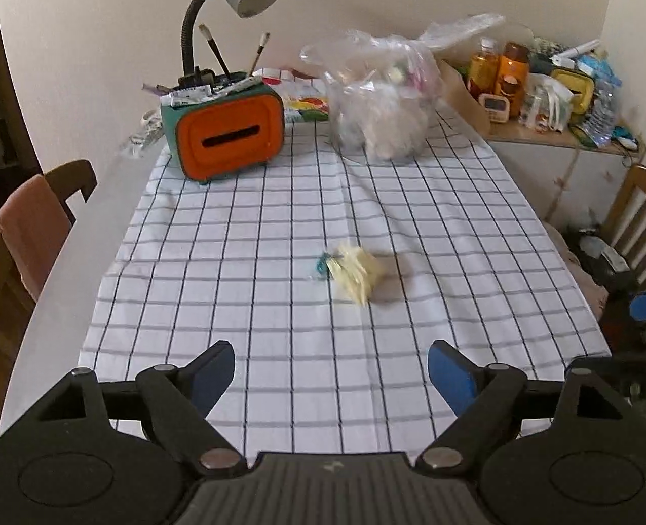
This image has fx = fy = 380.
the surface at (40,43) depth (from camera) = 27.7 in
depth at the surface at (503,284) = 19.0 in
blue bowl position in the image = not found
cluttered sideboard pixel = (554,121)
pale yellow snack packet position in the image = (355,272)
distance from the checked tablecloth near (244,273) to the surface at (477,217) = 14.7 in
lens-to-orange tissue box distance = 22.8 in
